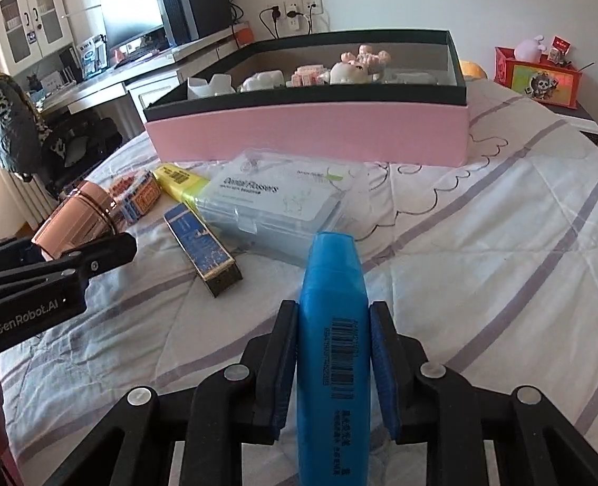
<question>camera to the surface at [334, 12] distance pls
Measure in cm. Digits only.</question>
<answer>112.5</answer>
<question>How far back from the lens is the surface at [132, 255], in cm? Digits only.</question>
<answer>18.0</answer>
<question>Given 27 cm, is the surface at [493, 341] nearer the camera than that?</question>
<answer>Yes</answer>
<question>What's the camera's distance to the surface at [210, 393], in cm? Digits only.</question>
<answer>6.8</answer>
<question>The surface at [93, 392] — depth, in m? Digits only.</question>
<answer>0.132</answer>
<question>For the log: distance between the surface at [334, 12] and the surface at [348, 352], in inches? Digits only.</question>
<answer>56.9</answer>
